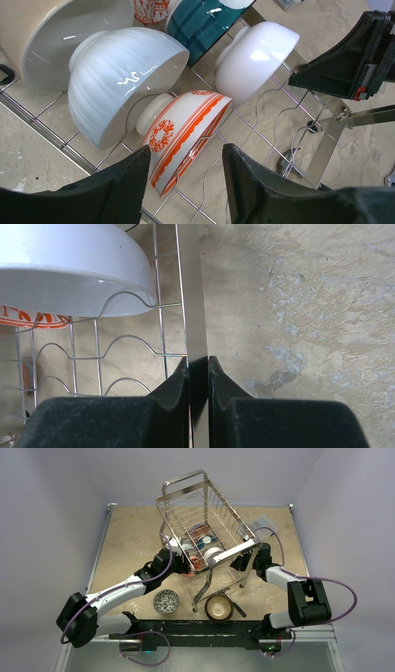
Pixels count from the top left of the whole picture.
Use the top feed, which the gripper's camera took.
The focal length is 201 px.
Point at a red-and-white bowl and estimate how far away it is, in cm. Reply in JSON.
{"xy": [186, 126], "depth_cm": 14.8}
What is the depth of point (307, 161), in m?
0.343
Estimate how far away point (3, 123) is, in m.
0.220
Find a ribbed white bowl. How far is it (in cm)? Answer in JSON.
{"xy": [116, 79], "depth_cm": 13.0}
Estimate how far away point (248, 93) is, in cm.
20.0
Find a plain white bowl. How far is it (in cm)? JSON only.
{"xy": [253, 58], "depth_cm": 19.1}
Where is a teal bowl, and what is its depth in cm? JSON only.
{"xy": [200, 21], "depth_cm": 18.0}
